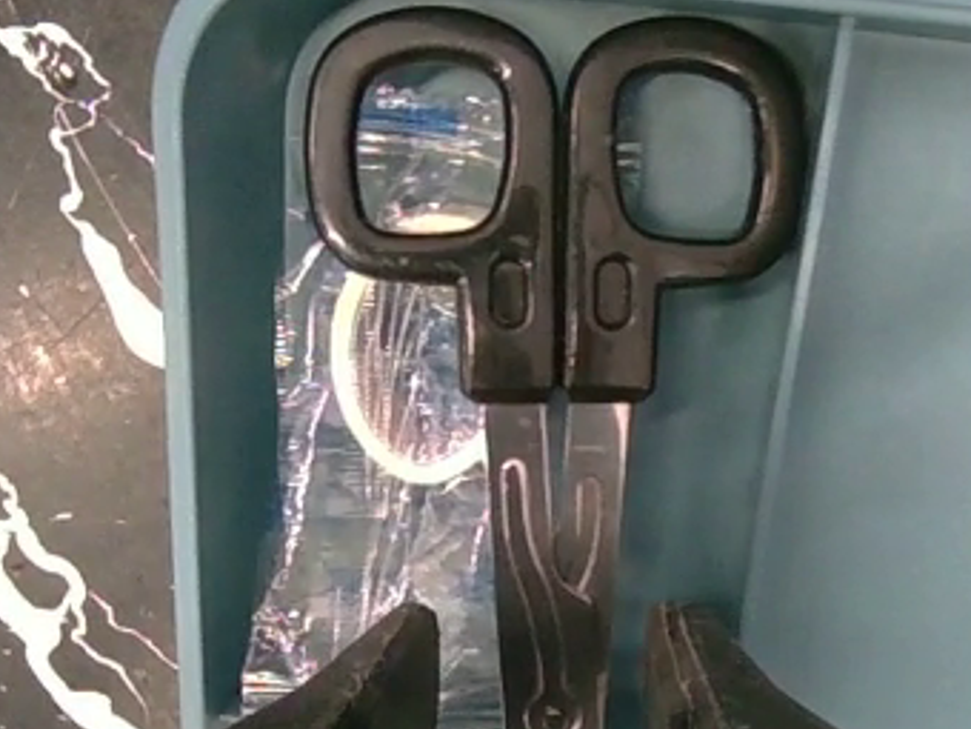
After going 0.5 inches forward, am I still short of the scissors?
Yes
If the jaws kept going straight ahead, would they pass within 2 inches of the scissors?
Yes
